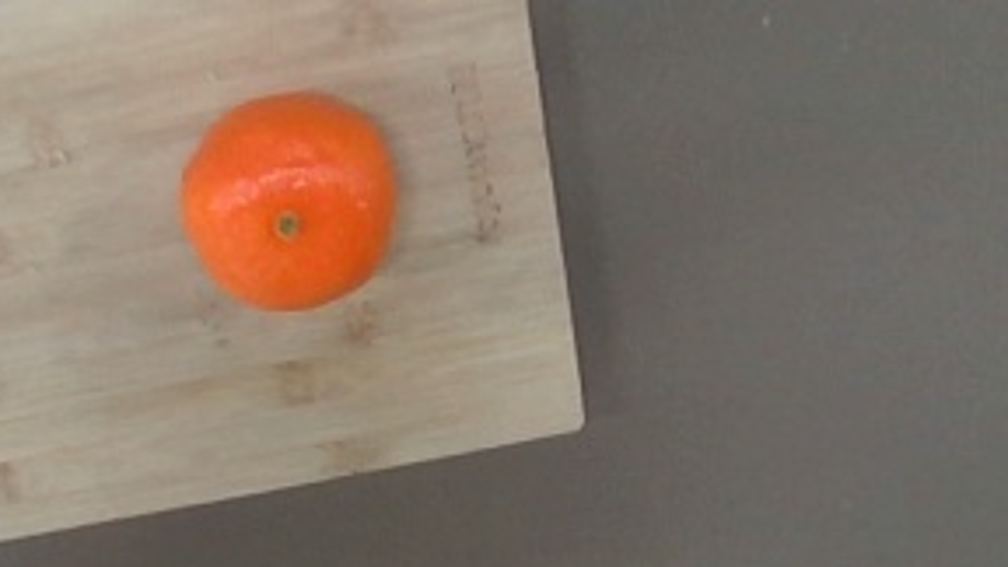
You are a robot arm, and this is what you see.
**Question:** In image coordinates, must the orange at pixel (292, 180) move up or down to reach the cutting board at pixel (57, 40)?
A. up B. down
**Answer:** A

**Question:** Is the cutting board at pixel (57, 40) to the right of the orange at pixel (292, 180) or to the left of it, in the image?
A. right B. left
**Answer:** B

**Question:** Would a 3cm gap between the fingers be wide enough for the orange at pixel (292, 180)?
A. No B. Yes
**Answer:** A

